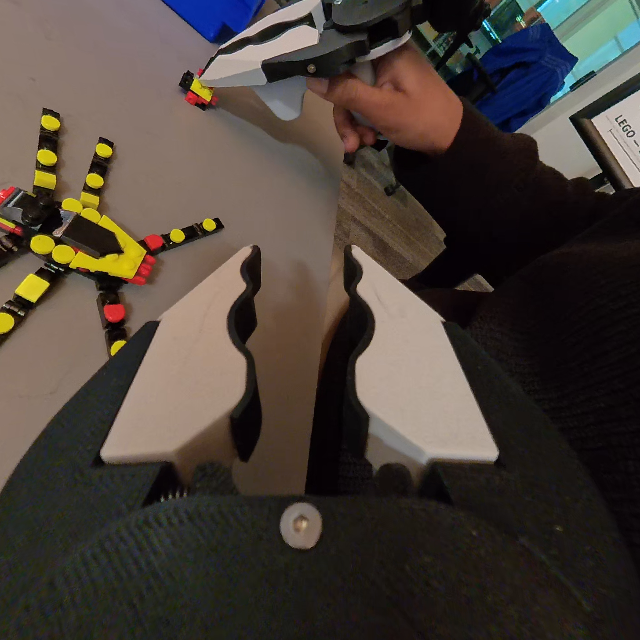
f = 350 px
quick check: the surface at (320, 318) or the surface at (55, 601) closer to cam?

The surface at (55, 601), by the look of it.

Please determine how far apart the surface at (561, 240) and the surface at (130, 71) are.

38.7 cm

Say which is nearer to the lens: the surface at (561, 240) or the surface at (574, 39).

Should be the surface at (561, 240).

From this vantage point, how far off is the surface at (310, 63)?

The depth is 20.4 cm.

